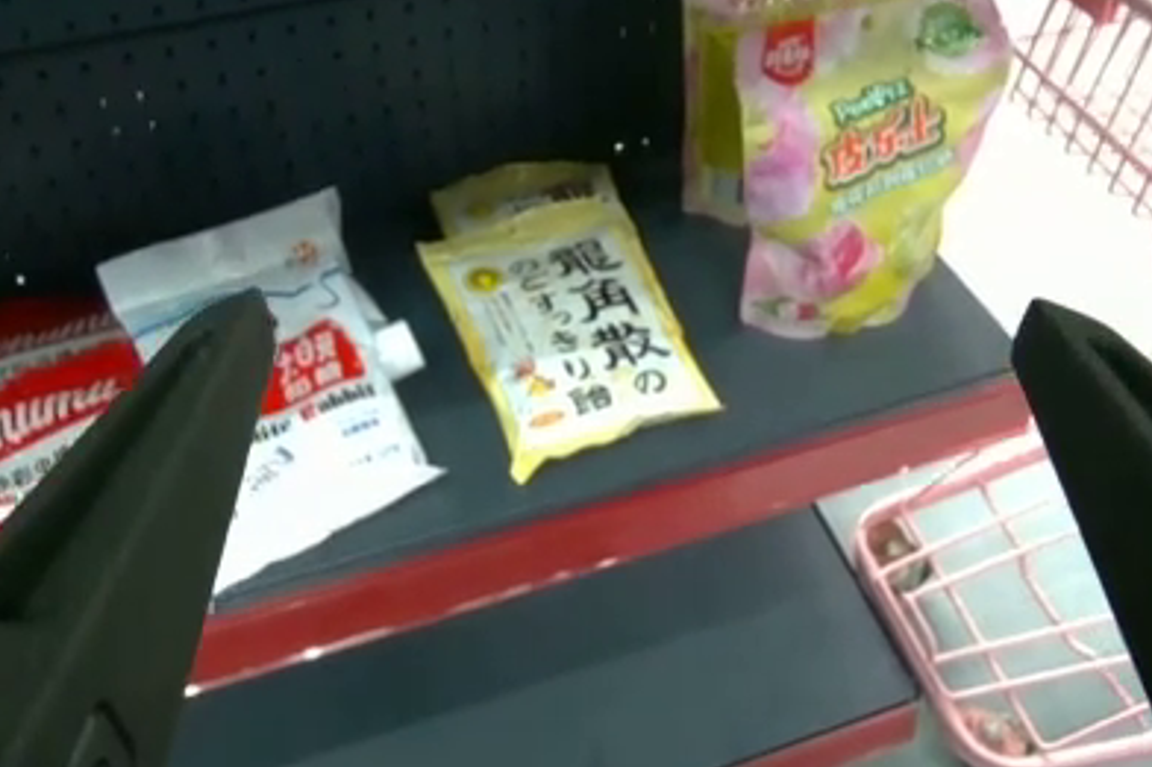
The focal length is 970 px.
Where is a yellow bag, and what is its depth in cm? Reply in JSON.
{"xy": [542, 280], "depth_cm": 61.5}
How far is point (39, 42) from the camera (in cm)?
54.4
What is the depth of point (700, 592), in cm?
93.5
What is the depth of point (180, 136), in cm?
61.3
